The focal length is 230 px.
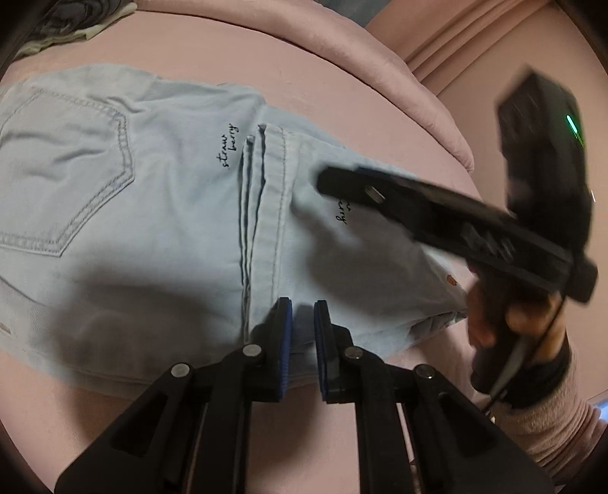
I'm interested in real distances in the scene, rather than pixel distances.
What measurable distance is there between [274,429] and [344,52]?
0.591m

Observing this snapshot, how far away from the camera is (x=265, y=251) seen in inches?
4.85

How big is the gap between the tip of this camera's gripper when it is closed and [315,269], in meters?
0.026

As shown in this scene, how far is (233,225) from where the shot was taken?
124mm

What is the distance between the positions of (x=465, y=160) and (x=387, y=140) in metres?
0.603

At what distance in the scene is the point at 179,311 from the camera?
0.091m

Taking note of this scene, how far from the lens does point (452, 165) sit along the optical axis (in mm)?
553

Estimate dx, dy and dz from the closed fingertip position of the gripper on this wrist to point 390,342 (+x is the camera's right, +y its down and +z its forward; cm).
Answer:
(6.0, 3.0, 1.7)

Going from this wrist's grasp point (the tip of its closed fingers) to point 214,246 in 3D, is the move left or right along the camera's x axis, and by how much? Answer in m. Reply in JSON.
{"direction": "left", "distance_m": 0.045}

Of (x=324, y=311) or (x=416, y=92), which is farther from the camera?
(x=416, y=92)

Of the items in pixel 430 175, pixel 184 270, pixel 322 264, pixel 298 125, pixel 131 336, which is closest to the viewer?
pixel 131 336

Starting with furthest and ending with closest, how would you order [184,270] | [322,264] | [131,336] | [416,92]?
[416,92] → [322,264] → [184,270] → [131,336]

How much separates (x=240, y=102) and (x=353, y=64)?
0.420 meters

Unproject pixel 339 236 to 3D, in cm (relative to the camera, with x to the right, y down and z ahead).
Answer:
(2.4, -0.8, 15.5)

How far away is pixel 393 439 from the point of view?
0.125ft

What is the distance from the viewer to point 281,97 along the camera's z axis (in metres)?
0.214

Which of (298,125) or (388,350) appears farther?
(298,125)

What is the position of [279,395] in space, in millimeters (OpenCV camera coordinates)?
(-8, 45, 62)

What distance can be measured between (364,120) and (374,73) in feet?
0.808

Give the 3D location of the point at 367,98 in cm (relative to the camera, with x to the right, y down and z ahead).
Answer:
(12.4, -29.6, 38.0)

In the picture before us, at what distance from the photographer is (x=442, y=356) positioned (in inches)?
6.99

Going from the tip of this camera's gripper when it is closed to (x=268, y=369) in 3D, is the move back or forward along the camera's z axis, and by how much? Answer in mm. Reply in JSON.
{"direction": "back", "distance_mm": 61}

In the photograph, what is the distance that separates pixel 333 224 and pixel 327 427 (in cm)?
12.7

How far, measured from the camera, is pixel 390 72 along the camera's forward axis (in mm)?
424

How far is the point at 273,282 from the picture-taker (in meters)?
0.119

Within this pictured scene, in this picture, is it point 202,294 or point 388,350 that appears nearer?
point 202,294

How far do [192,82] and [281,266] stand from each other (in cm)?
15.2
